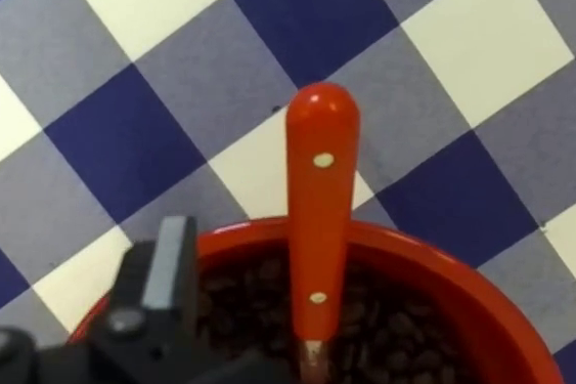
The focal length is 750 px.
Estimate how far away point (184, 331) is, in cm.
11.3
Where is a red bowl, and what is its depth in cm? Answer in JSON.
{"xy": [504, 349], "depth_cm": 22.2}
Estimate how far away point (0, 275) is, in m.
0.28
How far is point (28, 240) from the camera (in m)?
0.27
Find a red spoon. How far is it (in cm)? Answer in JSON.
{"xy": [322, 121], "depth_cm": 17.0}
